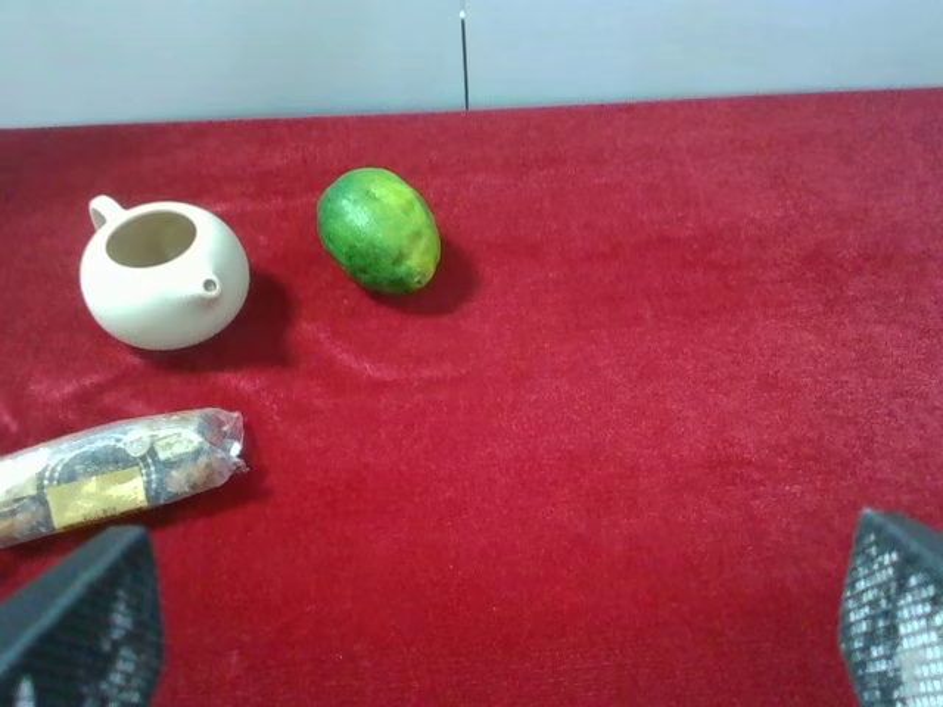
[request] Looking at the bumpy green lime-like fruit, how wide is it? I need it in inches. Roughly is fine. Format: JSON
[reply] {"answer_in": 3}
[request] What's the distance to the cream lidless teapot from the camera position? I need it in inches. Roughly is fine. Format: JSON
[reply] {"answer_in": 19}
